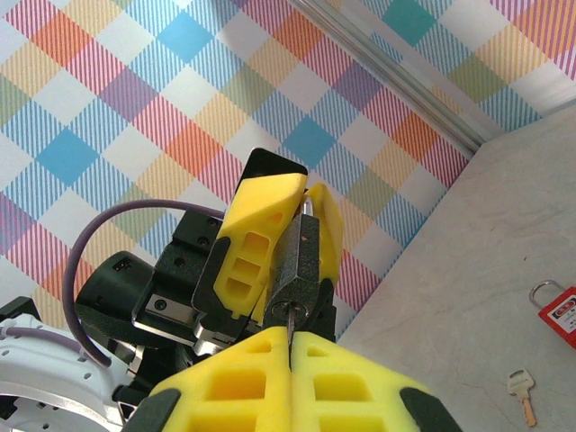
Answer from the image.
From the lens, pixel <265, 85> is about 768 mm away.
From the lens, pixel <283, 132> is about 763 mm away.
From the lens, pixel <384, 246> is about 769 mm away.
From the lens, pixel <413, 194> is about 790 mm away.
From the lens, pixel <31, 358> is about 305 mm away.
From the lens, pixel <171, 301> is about 177 mm away.
